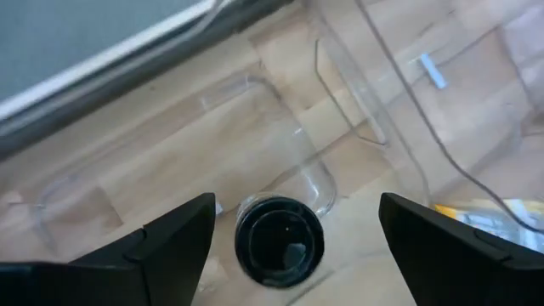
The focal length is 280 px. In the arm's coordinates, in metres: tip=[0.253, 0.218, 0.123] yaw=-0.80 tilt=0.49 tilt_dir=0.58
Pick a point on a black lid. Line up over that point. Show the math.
Black lid: pixel (278, 243)
Going straight down, the gripper lands at: (289, 201)
Offset right in the picture ≈ -0.005 m
Offset up in the picture ≈ -0.020 m
Picture right, in the arm's axes = (cos(yaw), sin(yaw)) = (cos(-0.80), sin(-0.80)) = (0.697, -0.717)
Picture up, in the arm's axes = (-sin(yaw), cos(yaw)) = (0.717, 0.697)
Move = offset right × picture right + offset up × picture up = -0.005 × (0.697, -0.717) + (-0.020) × (0.717, 0.697) = (-0.018, -0.010) m
Goal = tip + move = (0.253, 0.218) + (-0.018, -0.010) = (0.235, 0.208) m
Length of the move = √((-0.018)² + (-0.010)²) = 0.021 m
Lined up before moving (within 0.02 m)? 0.021 ≥ 0.02, so no
